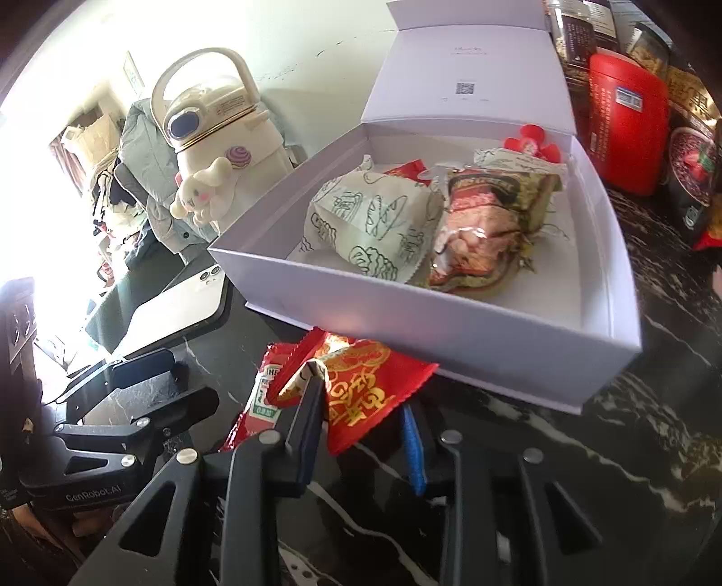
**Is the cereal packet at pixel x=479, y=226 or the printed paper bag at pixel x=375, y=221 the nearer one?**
the cereal packet

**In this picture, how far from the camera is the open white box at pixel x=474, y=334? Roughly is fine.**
9 cm

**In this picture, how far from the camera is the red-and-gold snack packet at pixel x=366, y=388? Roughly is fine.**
11 cm

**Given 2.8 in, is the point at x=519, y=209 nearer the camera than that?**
no

